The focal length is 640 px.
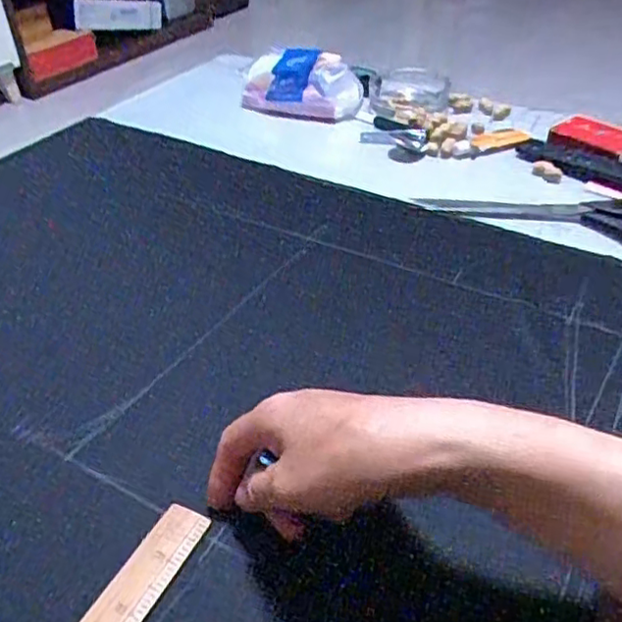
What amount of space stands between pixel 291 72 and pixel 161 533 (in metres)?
0.607

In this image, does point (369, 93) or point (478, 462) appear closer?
point (478, 462)

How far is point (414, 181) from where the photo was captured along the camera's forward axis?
76.8 cm

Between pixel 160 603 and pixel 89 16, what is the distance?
2.442 meters

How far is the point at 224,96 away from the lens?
3.048ft

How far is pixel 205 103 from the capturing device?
0.958 meters

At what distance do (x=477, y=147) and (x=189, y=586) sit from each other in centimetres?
56.3

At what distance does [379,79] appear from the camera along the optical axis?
83.7cm

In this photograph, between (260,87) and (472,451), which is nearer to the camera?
(472,451)

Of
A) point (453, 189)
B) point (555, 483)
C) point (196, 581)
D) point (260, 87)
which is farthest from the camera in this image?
point (260, 87)

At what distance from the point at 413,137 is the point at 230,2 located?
6.090 feet

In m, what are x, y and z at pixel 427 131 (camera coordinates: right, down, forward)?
(0.135, -0.208, 0.744)

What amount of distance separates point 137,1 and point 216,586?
2.344m

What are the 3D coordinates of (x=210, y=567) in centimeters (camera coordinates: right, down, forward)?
(-5.5, 14.1, 35.1)

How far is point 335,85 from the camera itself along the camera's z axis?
0.780m

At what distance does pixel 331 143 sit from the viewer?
80.5 centimetres

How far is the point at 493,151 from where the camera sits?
0.724 metres

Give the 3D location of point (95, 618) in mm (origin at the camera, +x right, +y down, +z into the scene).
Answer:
(-112, 160, 332)

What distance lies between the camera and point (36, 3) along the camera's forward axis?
1876mm

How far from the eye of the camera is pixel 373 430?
28.0cm

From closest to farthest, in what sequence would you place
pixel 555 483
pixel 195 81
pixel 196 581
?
pixel 555 483 < pixel 196 581 < pixel 195 81

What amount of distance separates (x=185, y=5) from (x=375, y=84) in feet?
5.850

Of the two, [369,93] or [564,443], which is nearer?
[564,443]
